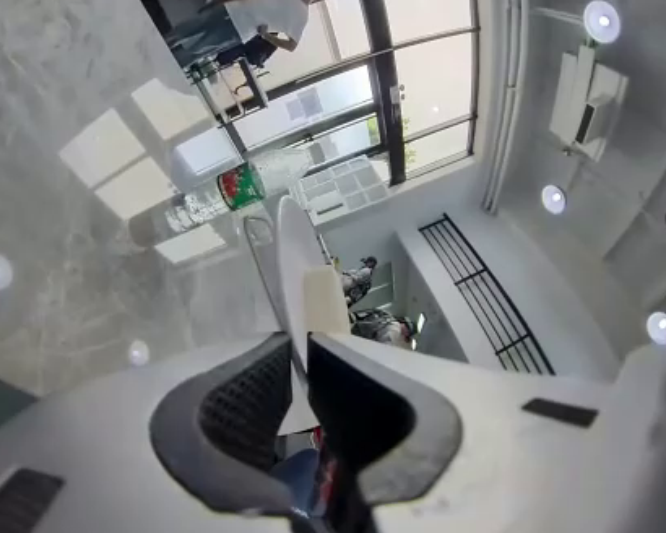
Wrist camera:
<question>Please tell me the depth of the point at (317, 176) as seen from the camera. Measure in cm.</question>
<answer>376.9 cm.</answer>
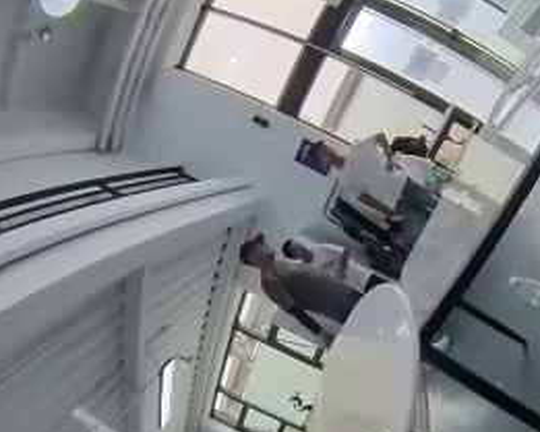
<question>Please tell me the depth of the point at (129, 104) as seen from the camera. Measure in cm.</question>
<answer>486.2 cm.</answer>
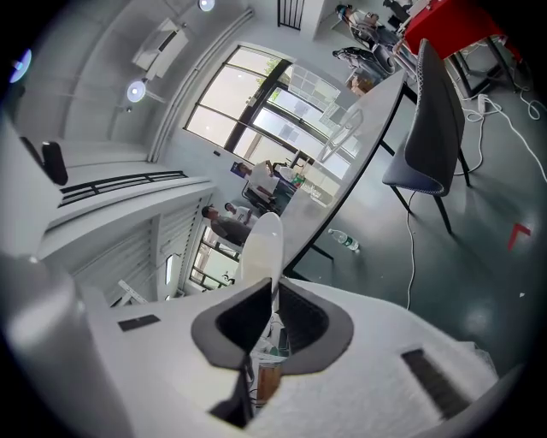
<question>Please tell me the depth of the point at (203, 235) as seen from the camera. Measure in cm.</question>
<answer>468.7 cm.</answer>
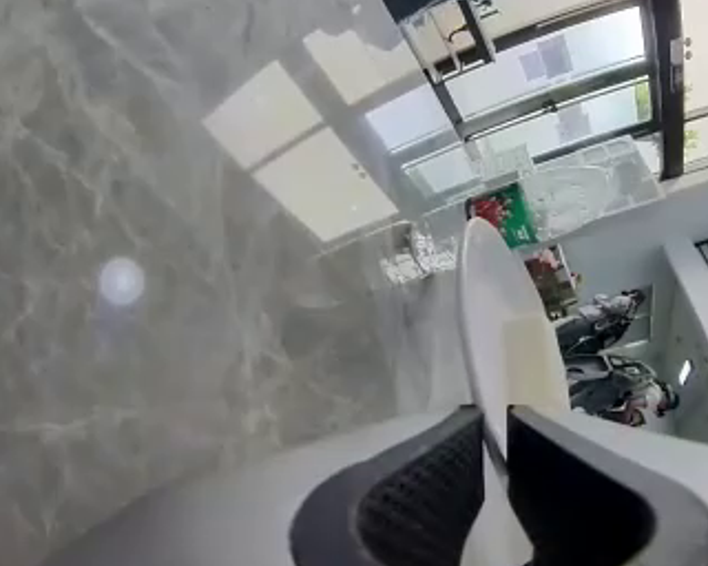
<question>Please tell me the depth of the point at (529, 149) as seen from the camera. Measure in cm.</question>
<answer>345.1 cm.</answer>
